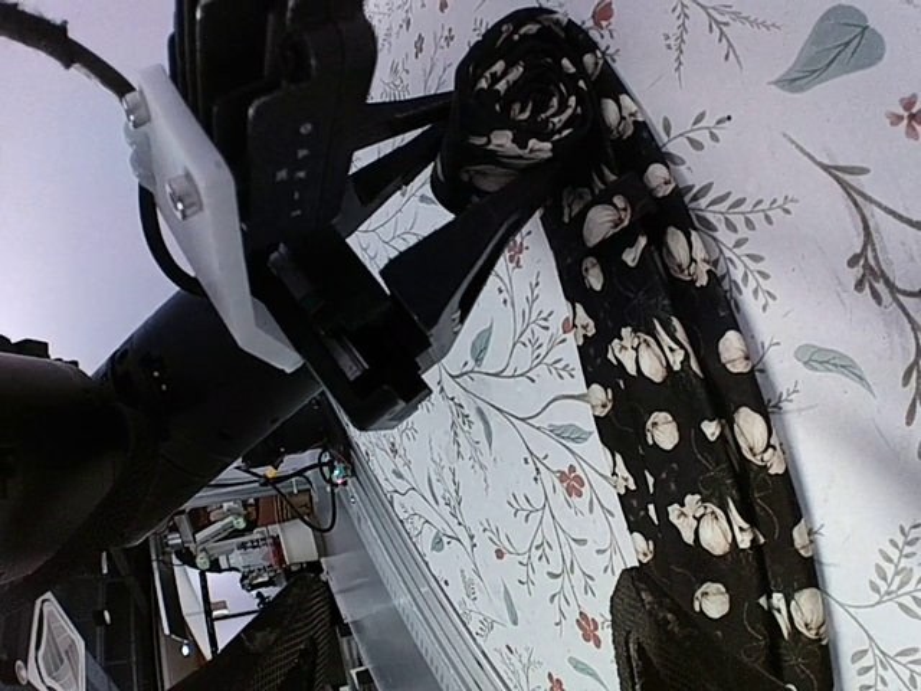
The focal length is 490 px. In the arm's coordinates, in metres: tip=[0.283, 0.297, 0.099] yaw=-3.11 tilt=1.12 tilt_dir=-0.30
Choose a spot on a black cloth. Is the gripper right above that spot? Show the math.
Black cloth: at (701, 478)
Spot straight below the gripper: (706, 495)
Gap right in the picture ≈ -0.003 m
Gap up in the picture ≈ 0.005 m
Picture right, in the arm's axes = (cos(yaw), sin(yaw)) = (cos(-3.11), sin(-3.11)) = (-1.000, -0.032)
Picture up, in the arm's axes = (-sin(yaw), cos(yaw)) = (0.032, -1.000)
Move = gap right × picture right + gap up × picture up = -0.003 × (-1.000, -0.032) + 0.005 × (0.032, -1.000) = (0.003, -0.005) m
Goal = tip + move = (0.283, 0.297) + (0.003, -0.005) = (0.286, 0.292) m
Length of the move = √(0.003² + (-0.005)²) = 0.006 m
Lined up (within 0.02 m)? 0.006 < 0.02, so yes
